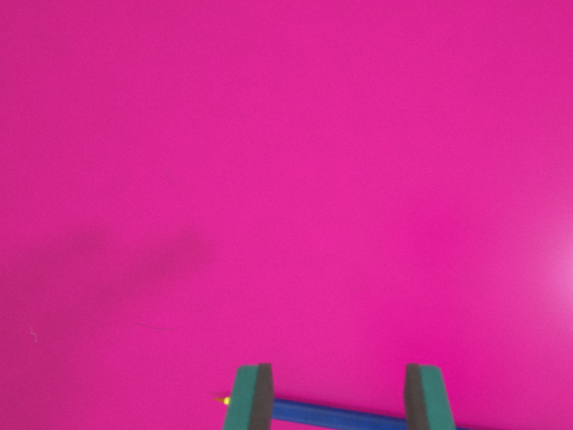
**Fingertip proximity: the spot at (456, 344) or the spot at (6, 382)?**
The spot at (456, 344)

